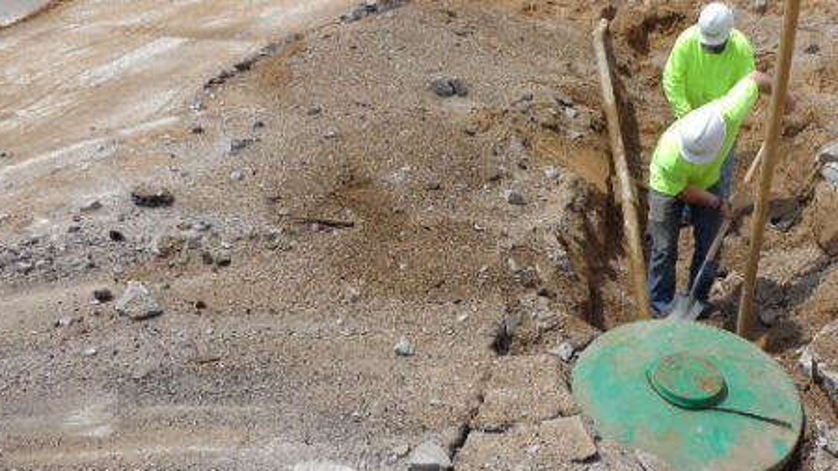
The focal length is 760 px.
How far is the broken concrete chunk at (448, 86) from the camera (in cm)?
630.5
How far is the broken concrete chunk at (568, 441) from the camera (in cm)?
323.4
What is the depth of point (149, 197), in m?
4.738
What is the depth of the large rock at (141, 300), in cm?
387.9
